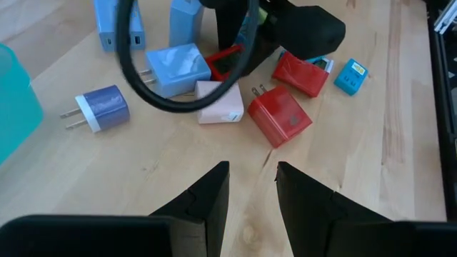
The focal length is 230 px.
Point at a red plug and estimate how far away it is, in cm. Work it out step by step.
Position in the image: (280, 117)
Edge pixels: (263, 94), (294, 135)
Apparent span = √((294 - 263)² + (135 - 94)²) = 51 px
True span ≈ 5.4 cm
Depth = focal length · true span / apparent span = 230 · 5.4 / 51 = 24.4 cm
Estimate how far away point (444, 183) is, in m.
0.302
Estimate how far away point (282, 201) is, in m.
0.095
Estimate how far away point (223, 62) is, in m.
0.264
